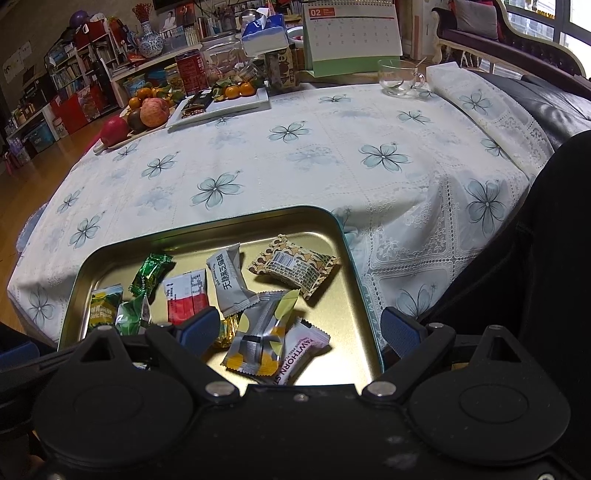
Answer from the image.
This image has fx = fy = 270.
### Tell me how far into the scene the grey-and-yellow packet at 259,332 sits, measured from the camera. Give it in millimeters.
200 millimeters

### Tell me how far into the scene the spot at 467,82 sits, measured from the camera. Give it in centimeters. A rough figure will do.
48 centimeters

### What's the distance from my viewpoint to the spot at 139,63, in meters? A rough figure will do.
1.84 meters

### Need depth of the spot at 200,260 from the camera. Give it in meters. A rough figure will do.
0.29 meters

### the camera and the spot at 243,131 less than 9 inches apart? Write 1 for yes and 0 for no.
0

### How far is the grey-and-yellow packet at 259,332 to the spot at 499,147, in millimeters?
497 millimeters

